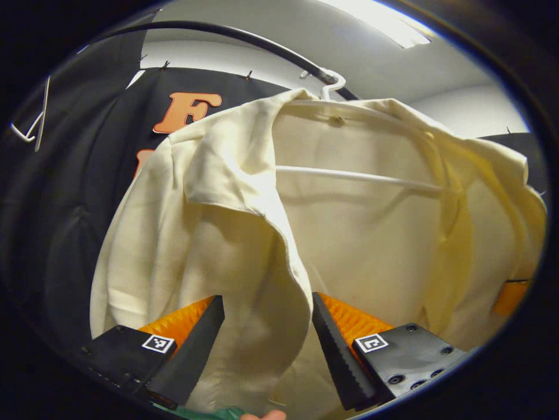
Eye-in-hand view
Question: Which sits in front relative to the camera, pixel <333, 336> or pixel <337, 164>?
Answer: The nearer to the camera, of pixel <333, 336> and pixel <337, 164>, is pixel <333, 336>.

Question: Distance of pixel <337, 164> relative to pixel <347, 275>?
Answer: The actual distance between pixel <347, 275> and pixel <337, 164> is close to 4.9 inches.

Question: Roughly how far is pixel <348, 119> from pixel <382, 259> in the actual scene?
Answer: The actual distance between pixel <348, 119> and pixel <382, 259> is close to 7.0 inches.

